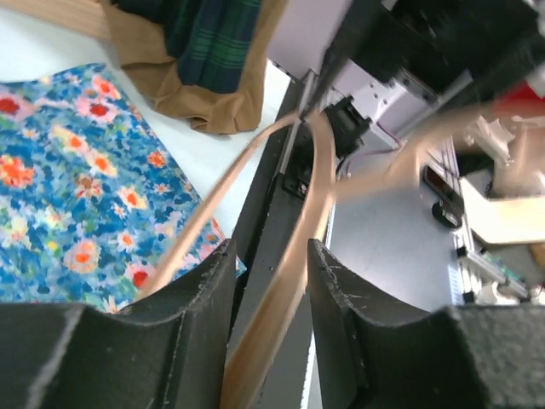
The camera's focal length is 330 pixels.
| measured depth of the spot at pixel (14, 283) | 31.4 cm |
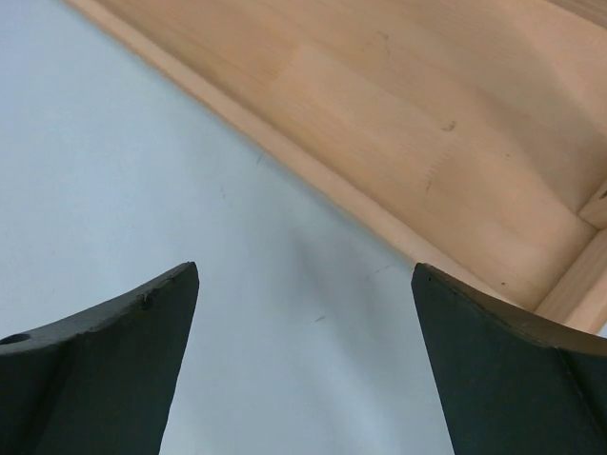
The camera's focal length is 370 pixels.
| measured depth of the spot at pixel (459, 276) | 21.1 cm |
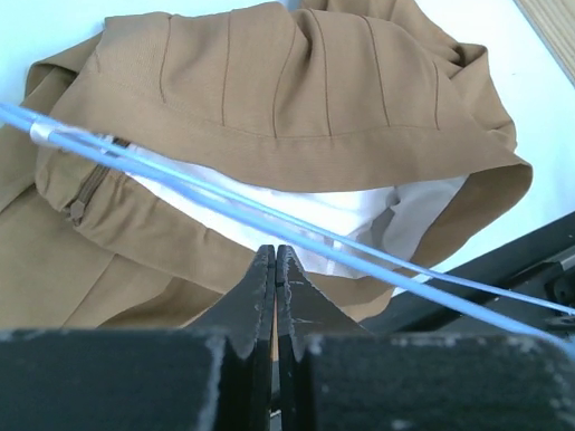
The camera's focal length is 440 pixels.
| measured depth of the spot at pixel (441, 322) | 40.8 cm |
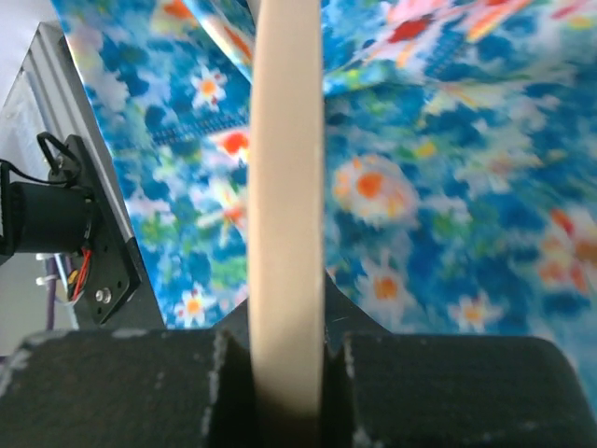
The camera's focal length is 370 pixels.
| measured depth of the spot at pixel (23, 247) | 30.2 cm |
